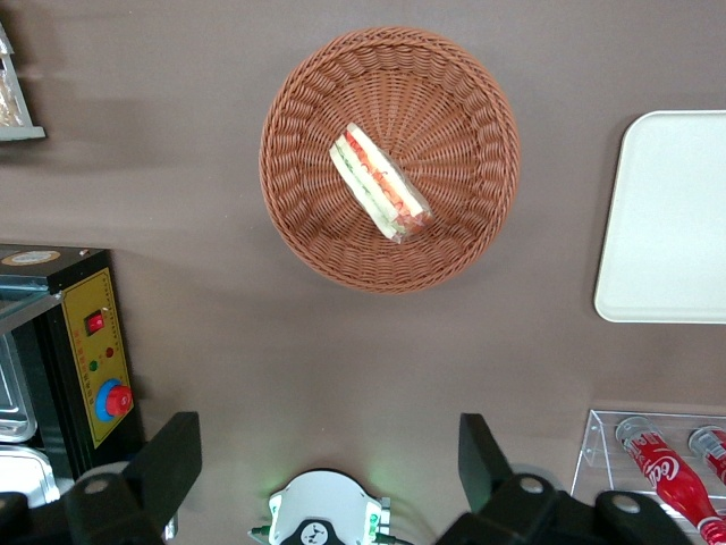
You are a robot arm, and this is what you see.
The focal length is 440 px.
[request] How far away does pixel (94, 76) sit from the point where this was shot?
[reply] 532 mm
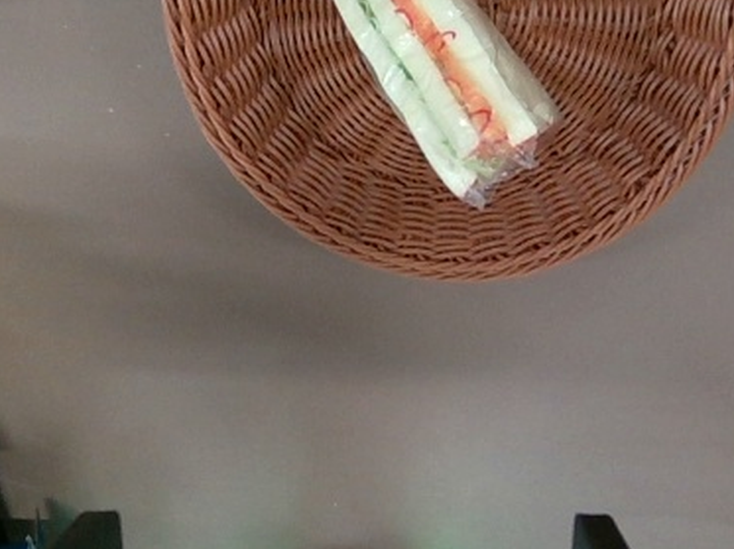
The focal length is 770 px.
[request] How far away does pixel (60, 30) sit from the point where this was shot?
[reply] 458 mm
